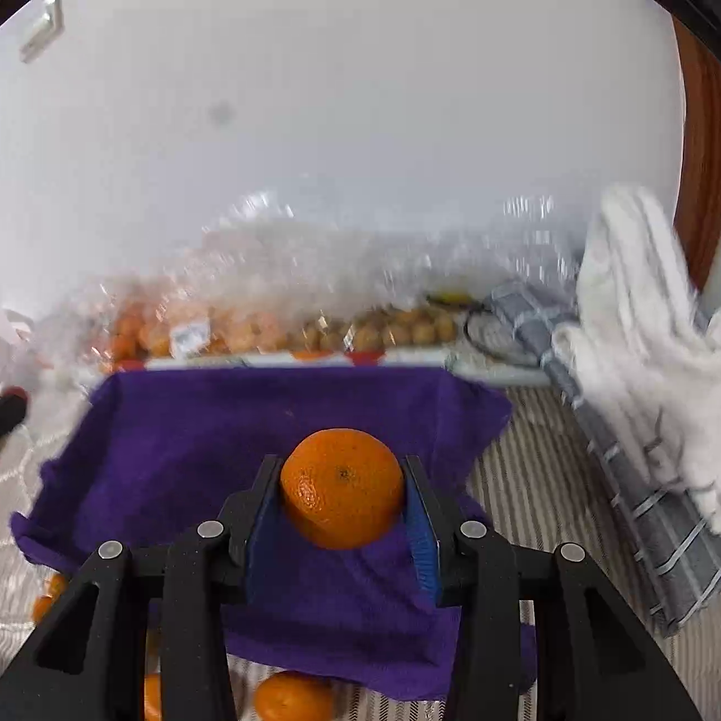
[INFO] depth order the plastic bags @ (x=335, y=277) vs the orange @ (x=342, y=488) - farther: The plastic bags.
[INFO] the orange @ (x=342, y=488) est. width: 40 millimetres.
[INFO] spatial distance the orange @ (x=342, y=488) to the purple towel @ (x=223, y=433): 201 millimetres.
[INFO] depth of the purple towel @ (x=223, y=433): 271 millimetres.
